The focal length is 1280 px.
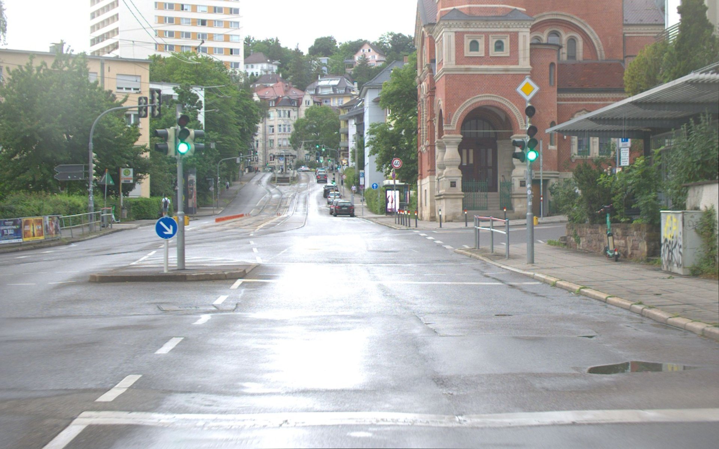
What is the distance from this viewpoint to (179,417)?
343 inches

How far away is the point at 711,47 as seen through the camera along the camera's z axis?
33.4 m

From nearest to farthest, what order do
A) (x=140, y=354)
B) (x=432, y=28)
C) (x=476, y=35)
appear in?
(x=140, y=354)
(x=476, y=35)
(x=432, y=28)

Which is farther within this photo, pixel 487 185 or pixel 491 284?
pixel 487 185

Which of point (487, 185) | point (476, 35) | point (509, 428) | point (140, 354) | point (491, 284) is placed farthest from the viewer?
point (487, 185)

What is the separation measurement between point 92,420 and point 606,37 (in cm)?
6972

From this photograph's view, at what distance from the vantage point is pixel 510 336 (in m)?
13.8

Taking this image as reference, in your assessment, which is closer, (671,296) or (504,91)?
(671,296)

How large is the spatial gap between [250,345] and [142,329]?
2.02 metres

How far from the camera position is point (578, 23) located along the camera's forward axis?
75294 millimetres

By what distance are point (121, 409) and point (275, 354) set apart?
11.4 ft

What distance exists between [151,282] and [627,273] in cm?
868

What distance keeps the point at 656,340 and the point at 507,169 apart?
5780 centimetres

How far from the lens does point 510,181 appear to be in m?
71.0

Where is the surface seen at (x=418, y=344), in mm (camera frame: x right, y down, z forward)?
(633, 1277, 13264)

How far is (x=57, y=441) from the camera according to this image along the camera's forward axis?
7853 millimetres

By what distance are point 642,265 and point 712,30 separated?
10.4m

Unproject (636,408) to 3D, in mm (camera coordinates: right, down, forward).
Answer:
(1978, 1321, 9071)

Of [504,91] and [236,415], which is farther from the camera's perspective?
[504,91]

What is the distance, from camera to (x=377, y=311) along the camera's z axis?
16766mm

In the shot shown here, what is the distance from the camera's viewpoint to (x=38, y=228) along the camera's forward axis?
48268 mm

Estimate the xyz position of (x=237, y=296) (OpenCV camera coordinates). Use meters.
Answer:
(-1.80, 1.15, 19.44)

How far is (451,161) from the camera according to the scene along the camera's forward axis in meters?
70.5
